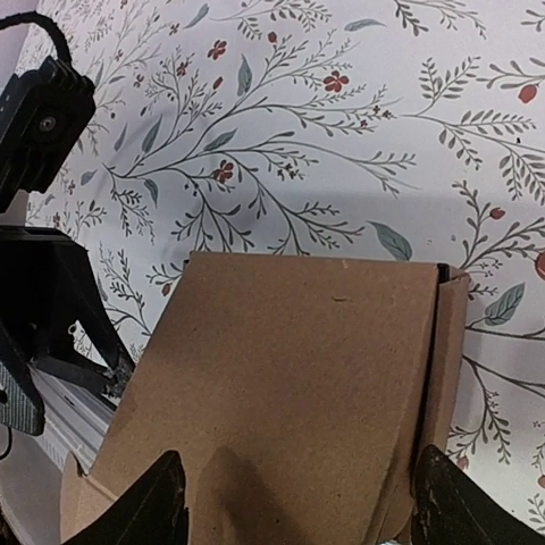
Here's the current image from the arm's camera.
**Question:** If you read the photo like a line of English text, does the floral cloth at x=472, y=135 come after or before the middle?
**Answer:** after

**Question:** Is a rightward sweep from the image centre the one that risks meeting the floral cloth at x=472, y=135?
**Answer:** yes

